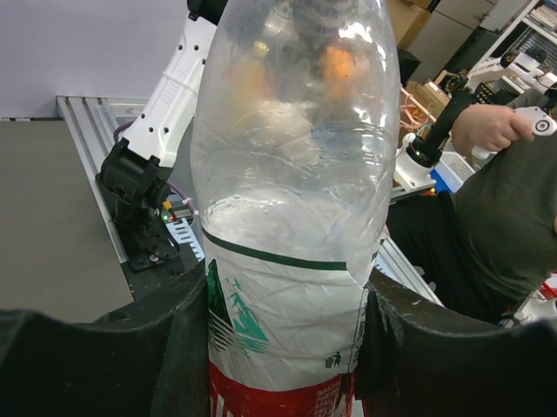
Q: Looking at this photo, would you say point (210,360) is nearer to the camera than point (418,214)?
[A] No [B] Yes
A: B
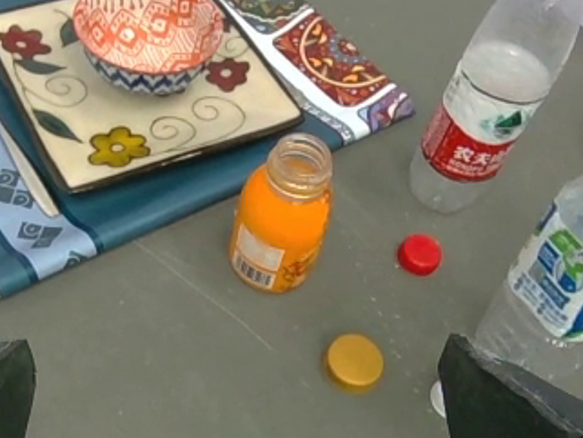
Q: Looking at this photo, would you say point (478,244) is nearer to the camera than point (525,282)?
[A] No [B] Yes
A: A
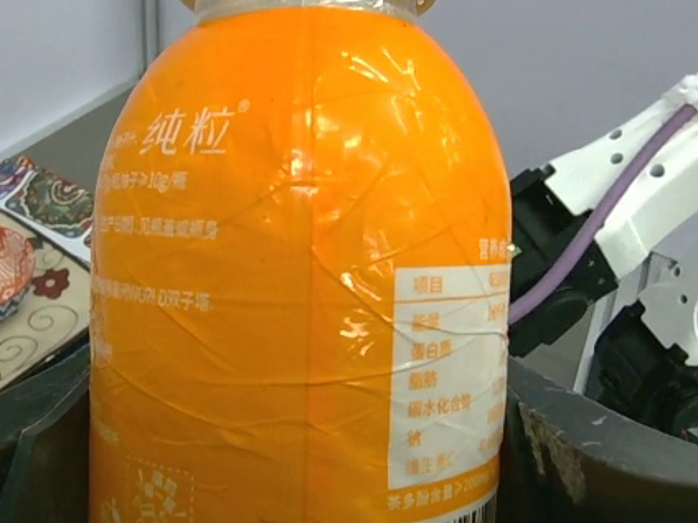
Q: Looking at this photo, would you say point (165,170) is nearer to the camera than point (109,9)?
[A] Yes [B] No
A: A
